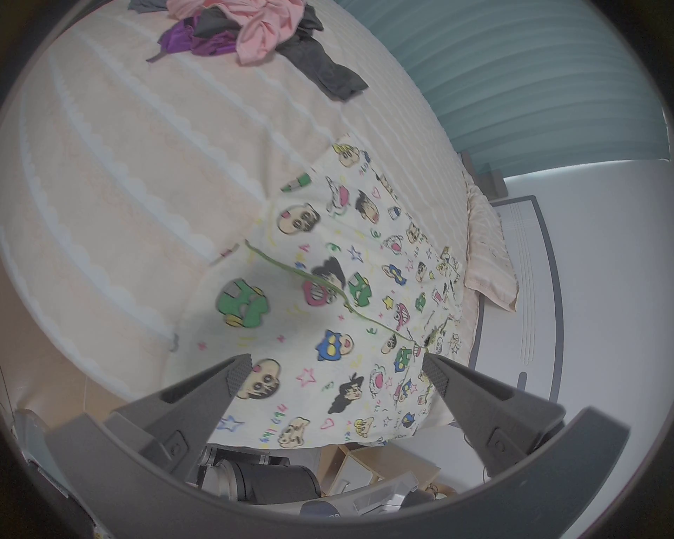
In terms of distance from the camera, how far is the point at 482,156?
1.111 meters

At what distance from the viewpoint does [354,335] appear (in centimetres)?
23.1

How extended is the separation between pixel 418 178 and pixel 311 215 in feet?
1.238

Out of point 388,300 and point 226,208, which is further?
point 388,300

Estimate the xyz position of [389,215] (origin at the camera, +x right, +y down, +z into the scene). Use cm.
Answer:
(9.4, -9.6, 30.8)

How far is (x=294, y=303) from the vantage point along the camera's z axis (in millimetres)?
182

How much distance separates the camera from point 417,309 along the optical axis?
34.6 centimetres

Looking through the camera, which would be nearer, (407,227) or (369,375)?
(369,375)

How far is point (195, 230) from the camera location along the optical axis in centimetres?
13.5

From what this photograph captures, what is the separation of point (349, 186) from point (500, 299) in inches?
36.73

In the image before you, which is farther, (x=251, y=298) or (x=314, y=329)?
(x=314, y=329)

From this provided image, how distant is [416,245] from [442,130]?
0.965m

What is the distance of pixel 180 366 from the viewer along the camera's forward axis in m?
0.113

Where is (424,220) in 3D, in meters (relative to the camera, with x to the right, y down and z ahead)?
(0.213, -0.119, 0.408)

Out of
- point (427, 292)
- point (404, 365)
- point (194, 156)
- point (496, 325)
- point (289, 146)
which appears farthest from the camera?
point (496, 325)

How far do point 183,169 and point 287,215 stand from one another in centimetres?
11.6

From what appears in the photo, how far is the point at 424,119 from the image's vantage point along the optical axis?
1.930 feet

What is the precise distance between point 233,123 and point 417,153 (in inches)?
19.35

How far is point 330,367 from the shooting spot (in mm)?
204

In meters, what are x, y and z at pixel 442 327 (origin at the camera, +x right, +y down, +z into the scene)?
(0.279, 0.154, 0.428)

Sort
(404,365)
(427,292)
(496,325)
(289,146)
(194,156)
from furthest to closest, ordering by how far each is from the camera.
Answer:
(496,325) → (427,292) → (404,365) → (289,146) → (194,156)

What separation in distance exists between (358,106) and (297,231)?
0.324 m

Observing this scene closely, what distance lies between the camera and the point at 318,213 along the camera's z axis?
0.209m
